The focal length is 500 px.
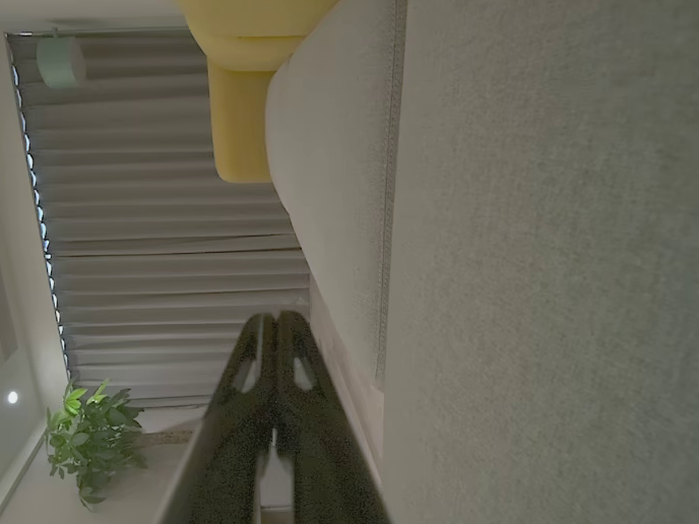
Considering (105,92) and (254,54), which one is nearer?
(254,54)

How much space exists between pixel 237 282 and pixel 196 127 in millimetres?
1209

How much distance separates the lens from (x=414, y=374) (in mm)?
340

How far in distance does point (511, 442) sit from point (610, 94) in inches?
5.48

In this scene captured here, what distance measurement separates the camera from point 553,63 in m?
0.20

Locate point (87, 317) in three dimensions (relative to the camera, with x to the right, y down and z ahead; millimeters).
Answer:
(-2099, 442, 3756)

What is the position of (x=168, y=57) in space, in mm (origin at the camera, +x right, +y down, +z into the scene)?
(-1248, -1417, 3374)

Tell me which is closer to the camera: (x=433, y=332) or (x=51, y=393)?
(x=433, y=332)

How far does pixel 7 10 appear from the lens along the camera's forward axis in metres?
2.42

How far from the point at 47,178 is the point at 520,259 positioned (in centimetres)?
399.9

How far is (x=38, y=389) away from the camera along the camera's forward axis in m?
3.73

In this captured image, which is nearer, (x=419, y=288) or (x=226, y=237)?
(x=419, y=288)

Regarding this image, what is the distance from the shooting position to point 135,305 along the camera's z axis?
12.453 ft

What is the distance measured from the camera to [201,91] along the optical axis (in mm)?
3474

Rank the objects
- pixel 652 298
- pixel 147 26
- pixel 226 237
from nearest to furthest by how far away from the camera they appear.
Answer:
pixel 652 298 → pixel 147 26 → pixel 226 237

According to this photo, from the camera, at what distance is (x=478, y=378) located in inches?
9.83

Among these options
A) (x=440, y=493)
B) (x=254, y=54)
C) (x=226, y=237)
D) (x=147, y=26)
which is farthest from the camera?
(x=226, y=237)

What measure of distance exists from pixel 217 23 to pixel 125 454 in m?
3.14

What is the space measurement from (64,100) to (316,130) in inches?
128.57

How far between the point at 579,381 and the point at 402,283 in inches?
7.98

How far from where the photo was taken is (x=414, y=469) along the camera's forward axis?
0.34 metres

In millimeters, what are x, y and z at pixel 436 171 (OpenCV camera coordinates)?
(49, -52, 305)

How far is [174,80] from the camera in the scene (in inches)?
134.61
